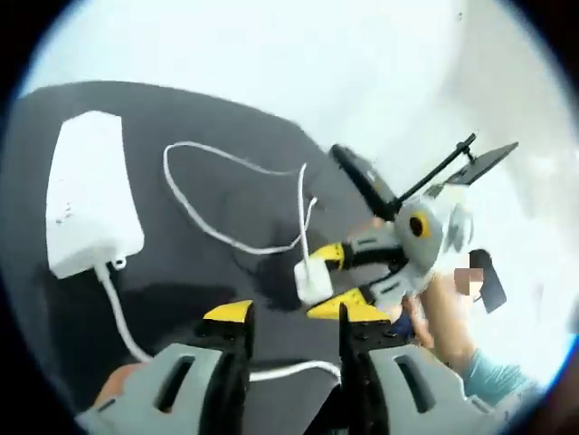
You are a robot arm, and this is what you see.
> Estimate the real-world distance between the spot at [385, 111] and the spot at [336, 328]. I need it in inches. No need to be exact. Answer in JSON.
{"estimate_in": 60}
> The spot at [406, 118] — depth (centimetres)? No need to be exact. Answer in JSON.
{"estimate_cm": 156}
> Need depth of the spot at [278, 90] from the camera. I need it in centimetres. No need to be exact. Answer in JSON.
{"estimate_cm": 58}
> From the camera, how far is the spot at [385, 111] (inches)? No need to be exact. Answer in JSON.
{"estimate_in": 47}
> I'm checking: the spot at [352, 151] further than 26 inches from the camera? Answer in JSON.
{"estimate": true}
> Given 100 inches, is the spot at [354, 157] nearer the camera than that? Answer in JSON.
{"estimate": true}
